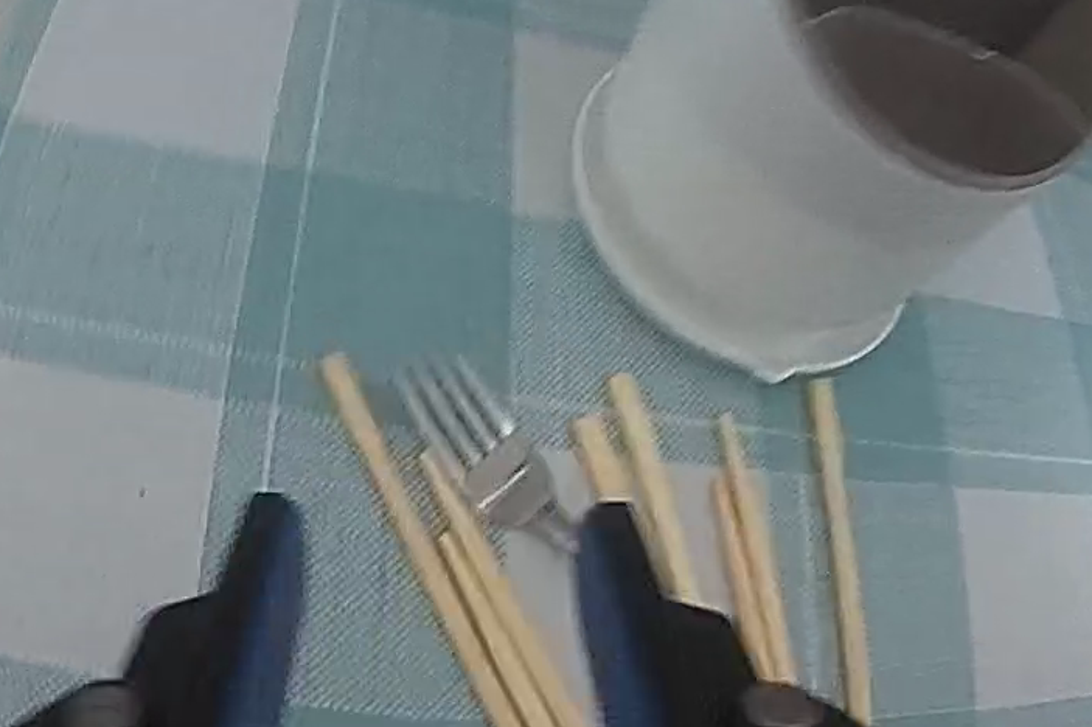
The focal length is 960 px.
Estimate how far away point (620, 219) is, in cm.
25.2
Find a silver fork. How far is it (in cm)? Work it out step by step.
Location: (507, 480)
Endpoints: (425, 364), (553, 546)
Apparent span = sqrt((553 - 425)**2 + (546 - 364)**2) = 223 px
Actual span ~ 5.6 cm
Distance from the camera = focal length * actual span / apparent span = 960 * 5.6 / 223 = 24.1 cm
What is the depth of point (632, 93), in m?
0.241
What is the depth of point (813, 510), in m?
0.248
